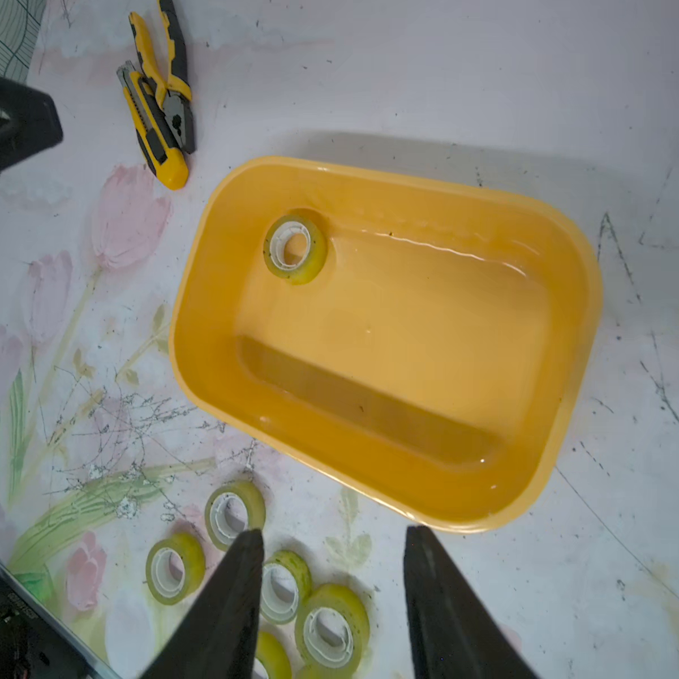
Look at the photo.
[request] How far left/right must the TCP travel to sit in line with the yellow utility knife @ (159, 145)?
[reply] Compared with the fingertips, the yellow utility knife @ (159, 145) sits off to the side by 162 millimetres left.
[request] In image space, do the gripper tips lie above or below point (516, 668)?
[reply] The gripper tips appear above point (516, 668) in the picture.
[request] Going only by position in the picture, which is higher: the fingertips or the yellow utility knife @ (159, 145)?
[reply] The yellow utility knife @ (159, 145) is higher in the picture.
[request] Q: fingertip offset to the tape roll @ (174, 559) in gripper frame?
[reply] To touch the tape roll @ (174, 559), the robot must shift its gripper 134 millimetres left, 219 millimetres down and 147 millimetres forward.
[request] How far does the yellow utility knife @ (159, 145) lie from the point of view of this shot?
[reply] From the lens, the yellow utility knife @ (159, 145) is about 358 millimetres away.
